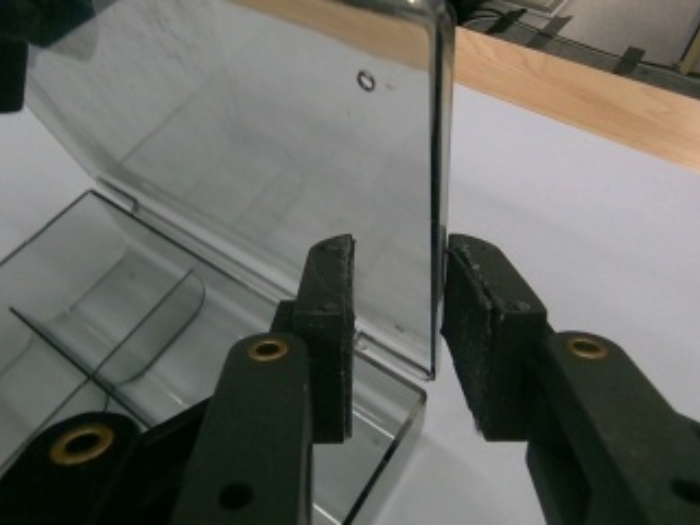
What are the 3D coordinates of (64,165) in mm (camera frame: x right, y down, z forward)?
(-182, -62, 312)

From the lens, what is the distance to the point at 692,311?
0.203 meters

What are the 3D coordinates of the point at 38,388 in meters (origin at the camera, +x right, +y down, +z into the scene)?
(-0.142, 0.057, 0.222)

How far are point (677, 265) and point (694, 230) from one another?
2.5cm

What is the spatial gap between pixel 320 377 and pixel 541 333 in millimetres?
36

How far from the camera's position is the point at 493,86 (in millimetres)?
334

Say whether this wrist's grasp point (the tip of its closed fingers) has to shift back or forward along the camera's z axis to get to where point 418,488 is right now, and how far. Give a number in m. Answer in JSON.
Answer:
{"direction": "forward", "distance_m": 0.068}

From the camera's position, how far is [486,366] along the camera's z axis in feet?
0.249

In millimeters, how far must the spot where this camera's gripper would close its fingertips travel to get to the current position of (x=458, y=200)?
156

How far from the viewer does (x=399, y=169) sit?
0.075 metres

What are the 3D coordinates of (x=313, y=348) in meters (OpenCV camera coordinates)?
(-0.006, 0.014, 0.076)

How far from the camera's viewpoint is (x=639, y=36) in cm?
137.7

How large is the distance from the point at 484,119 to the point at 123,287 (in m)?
0.225

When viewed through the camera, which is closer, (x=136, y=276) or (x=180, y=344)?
(x=180, y=344)

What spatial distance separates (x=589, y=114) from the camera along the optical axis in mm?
307

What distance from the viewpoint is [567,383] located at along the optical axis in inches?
2.46

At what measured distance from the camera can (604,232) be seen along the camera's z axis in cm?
23.2

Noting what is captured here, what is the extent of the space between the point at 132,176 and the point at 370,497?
0.502 feet

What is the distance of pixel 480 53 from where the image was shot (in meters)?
0.355

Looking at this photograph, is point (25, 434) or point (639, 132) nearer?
point (25, 434)

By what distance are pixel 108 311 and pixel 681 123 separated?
1.163ft

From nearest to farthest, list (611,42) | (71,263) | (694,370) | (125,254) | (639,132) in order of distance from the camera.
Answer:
1. (694,370)
2. (71,263)
3. (125,254)
4. (639,132)
5. (611,42)

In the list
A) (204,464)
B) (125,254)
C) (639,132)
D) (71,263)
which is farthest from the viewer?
(639,132)

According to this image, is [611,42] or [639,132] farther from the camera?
[611,42]

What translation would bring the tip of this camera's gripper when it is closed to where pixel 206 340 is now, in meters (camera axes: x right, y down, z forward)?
(-0.081, 0.030, 0.112)

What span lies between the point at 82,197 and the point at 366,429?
6.45 inches

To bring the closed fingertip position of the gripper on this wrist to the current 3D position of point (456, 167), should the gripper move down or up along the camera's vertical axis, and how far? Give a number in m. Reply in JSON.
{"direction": "up", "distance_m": 0.061}
